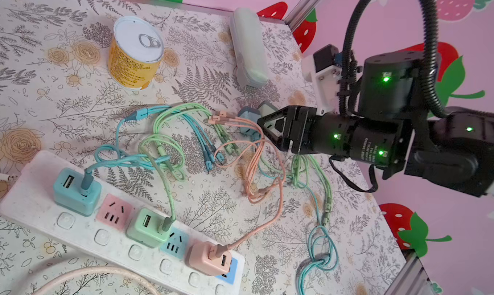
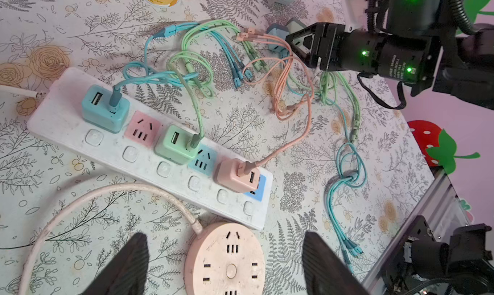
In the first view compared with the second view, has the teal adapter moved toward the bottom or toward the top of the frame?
toward the bottom
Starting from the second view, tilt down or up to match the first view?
up
